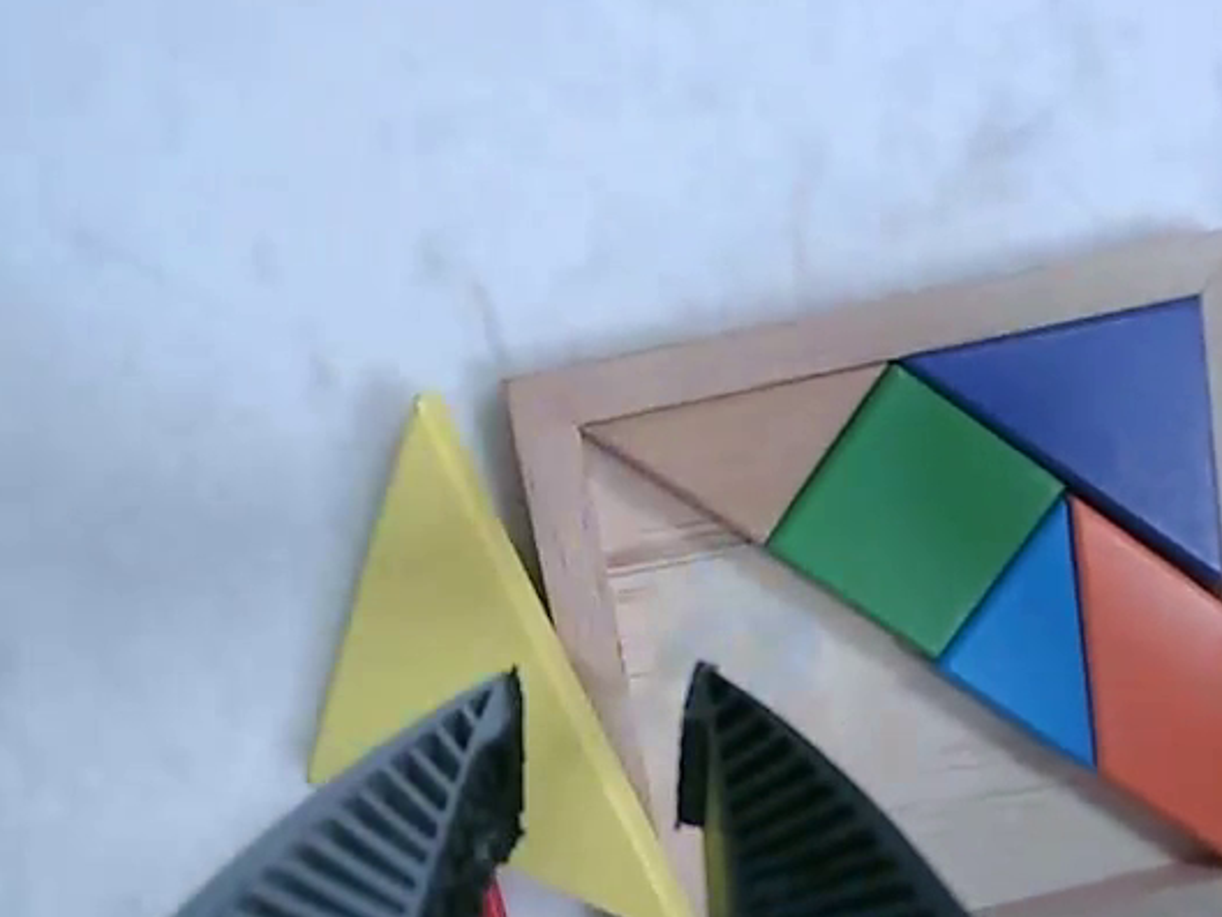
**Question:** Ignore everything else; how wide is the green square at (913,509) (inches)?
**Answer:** 1.3 inches

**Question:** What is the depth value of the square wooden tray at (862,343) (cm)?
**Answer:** 16.2 centimeters

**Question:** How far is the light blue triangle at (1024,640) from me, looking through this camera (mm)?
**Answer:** 168 millimeters

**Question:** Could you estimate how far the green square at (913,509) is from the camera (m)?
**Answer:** 0.164 meters

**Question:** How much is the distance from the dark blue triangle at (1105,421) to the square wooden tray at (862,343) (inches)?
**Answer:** 1.6 inches

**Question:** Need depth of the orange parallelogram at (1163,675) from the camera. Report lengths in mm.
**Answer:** 171 millimeters

